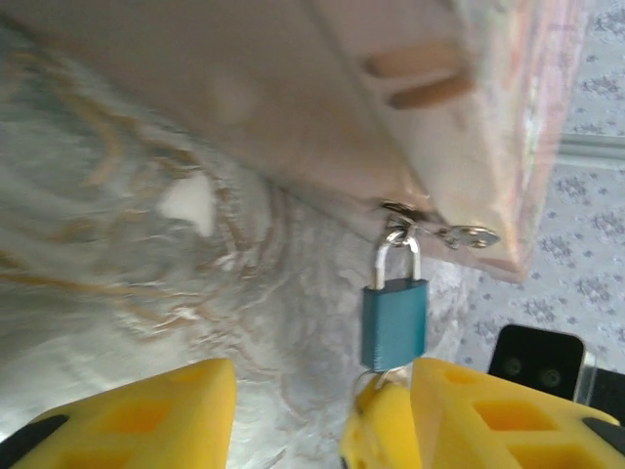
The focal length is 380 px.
Query: Find the left/right offset of the padlock @ x=394, y=303 relative to the tips of the gripper. Report lengths in centimeters. Positive means left.
Result: -2.1
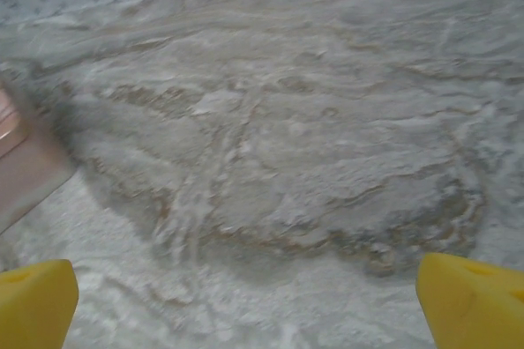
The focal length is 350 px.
Query: Find the left/right offset of the pink box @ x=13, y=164 relative to the tips of the gripper. Report lengths in centimeters. Use signs: + is left.
Result: +20.6
